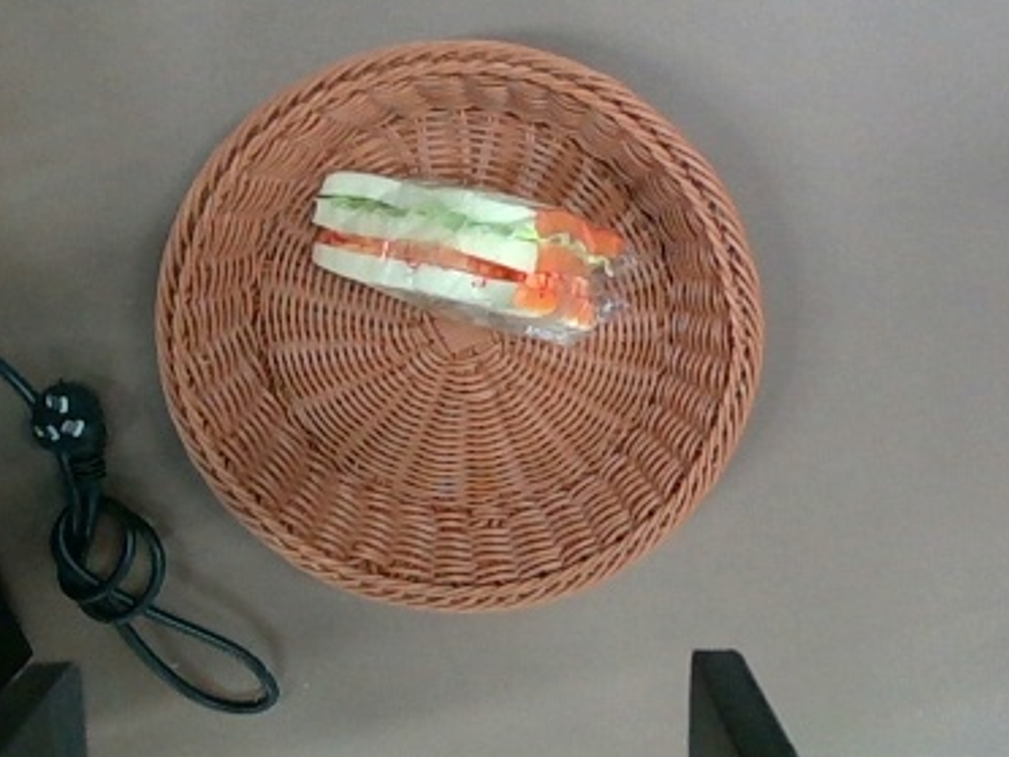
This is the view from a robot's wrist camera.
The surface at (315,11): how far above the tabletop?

roughly 0 mm

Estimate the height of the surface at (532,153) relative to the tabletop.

roughly 15 mm

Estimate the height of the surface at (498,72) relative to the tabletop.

roughly 54 mm

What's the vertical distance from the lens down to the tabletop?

roughly 538 mm

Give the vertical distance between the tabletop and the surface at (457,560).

roughly 37 mm

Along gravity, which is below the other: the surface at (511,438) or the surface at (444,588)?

the surface at (511,438)

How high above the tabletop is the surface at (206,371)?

roughly 44 mm

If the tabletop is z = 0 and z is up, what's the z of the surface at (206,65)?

roughly 0 mm

